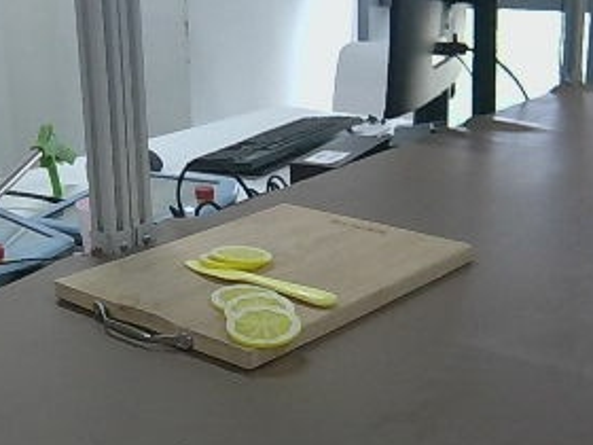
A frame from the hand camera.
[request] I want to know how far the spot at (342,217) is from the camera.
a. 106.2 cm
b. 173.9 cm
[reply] a
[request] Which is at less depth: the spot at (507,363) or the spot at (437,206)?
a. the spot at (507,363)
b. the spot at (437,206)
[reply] a
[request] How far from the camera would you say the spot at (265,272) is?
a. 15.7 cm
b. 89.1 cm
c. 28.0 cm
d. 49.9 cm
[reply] b
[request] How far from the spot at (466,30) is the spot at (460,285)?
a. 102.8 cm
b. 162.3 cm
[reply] a
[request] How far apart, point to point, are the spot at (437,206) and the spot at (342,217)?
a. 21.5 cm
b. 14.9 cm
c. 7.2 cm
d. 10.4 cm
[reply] b
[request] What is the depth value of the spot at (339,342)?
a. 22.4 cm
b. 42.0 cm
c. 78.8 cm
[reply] c
